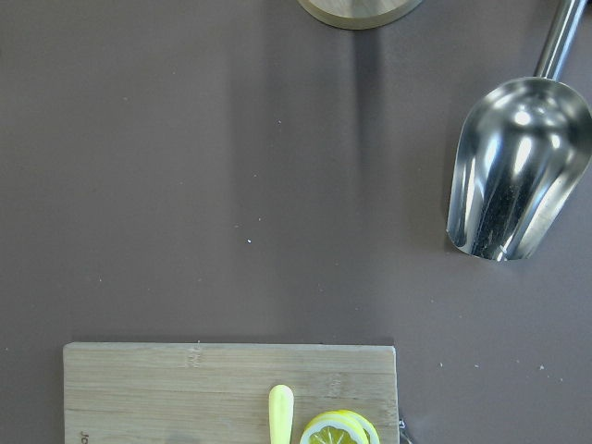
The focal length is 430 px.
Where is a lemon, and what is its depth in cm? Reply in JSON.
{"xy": [331, 427], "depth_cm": 36.4}
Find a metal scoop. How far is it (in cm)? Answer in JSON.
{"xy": [524, 145], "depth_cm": 34.2}
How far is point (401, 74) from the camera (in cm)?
39.2
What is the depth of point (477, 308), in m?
0.37
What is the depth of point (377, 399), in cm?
36.9
